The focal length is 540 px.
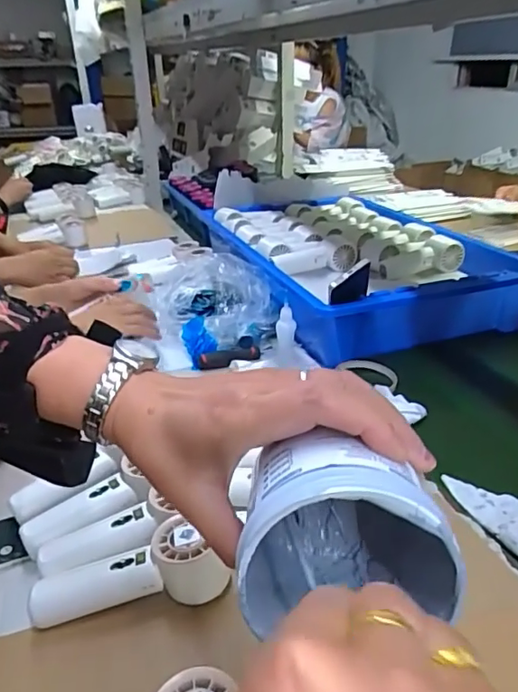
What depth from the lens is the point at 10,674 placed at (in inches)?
15.47

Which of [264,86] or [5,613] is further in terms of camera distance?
[264,86]

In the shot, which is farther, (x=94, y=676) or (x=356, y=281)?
(x=356, y=281)

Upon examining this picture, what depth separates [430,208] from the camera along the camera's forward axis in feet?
5.22

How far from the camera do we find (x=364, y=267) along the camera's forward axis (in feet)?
2.37

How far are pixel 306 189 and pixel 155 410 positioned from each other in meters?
1.12

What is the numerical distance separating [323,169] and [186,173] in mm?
454

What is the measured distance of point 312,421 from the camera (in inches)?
10.00

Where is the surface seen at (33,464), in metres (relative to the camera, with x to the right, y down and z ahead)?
(-0.150, 0.079, 0.362)

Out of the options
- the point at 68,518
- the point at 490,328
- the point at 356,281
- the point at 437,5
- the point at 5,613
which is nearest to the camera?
the point at 5,613

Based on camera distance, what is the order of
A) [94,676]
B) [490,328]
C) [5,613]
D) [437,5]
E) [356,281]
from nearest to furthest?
[94,676], [5,613], [356,281], [490,328], [437,5]

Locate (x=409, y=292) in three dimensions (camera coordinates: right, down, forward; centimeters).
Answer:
(21.6, -7.6, 77.4)

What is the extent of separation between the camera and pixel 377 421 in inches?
9.91

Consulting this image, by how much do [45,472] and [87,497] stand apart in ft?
0.53

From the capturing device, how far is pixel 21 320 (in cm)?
33.7

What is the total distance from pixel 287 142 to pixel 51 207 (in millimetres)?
785

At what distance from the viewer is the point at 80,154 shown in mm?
2370

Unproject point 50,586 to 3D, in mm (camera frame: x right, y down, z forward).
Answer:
(-165, 191, 423)

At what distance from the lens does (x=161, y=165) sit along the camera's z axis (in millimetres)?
1979

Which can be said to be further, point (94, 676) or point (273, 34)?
point (273, 34)

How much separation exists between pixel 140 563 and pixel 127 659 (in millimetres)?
69

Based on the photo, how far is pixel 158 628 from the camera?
414mm

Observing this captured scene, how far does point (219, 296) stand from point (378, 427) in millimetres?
725
